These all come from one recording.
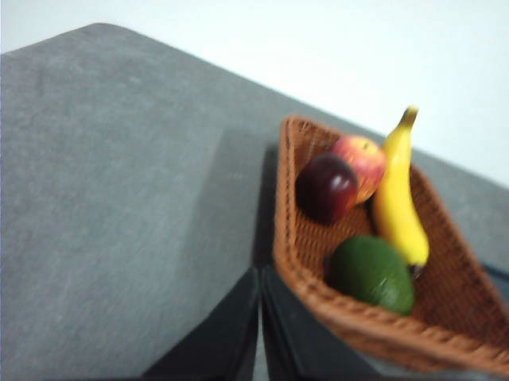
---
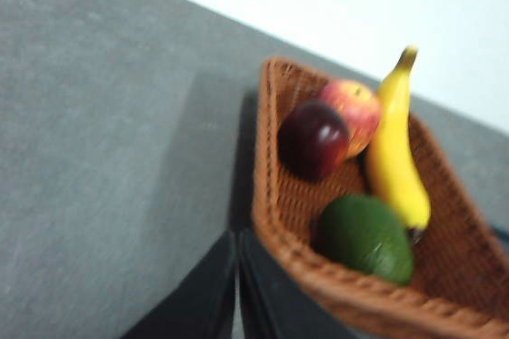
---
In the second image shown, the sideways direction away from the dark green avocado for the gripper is left.
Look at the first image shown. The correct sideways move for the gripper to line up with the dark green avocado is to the right.
